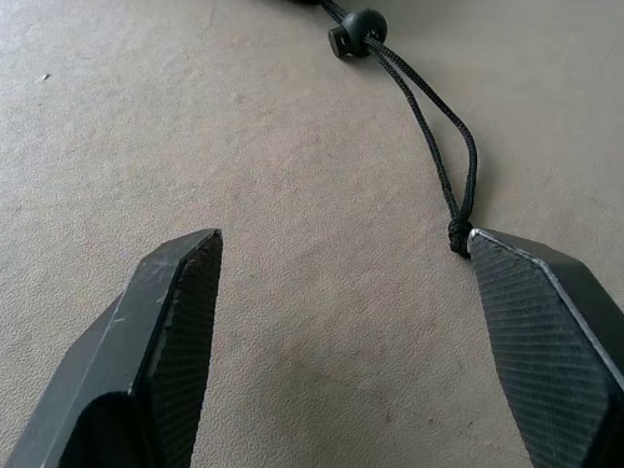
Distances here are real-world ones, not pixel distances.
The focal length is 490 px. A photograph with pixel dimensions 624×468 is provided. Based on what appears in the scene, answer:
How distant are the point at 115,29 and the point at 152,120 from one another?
5.2cm

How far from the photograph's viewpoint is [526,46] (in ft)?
0.639

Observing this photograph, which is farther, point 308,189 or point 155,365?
point 308,189

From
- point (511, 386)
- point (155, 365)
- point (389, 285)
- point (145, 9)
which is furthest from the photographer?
point (145, 9)

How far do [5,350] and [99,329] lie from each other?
0.187ft

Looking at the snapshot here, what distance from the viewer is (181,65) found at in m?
0.169

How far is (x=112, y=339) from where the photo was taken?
65 mm

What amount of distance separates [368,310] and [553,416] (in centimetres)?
5.5

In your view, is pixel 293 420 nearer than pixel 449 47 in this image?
Yes

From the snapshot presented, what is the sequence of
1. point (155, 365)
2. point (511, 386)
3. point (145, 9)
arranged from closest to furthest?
point (155, 365)
point (511, 386)
point (145, 9)

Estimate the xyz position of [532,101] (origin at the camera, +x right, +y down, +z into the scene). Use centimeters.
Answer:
(7.7, -4.7, 17.3)

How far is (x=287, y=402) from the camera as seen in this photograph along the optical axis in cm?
10.7

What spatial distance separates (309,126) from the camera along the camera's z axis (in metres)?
0.157

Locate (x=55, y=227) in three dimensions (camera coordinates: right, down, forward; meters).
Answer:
(-0.066, -0.002, 0.127)

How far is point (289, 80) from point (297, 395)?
10.8cm

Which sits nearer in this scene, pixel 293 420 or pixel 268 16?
pixel 293 420

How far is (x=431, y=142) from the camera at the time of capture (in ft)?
0.501

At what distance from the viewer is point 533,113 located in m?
0.169

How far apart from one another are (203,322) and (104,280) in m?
0.042

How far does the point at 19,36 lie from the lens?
6.67 inches

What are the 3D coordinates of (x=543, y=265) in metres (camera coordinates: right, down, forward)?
(0.035, 0.005, 0.076)

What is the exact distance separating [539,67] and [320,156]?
9.9 centimetres

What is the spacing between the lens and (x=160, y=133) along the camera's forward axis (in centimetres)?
15.0
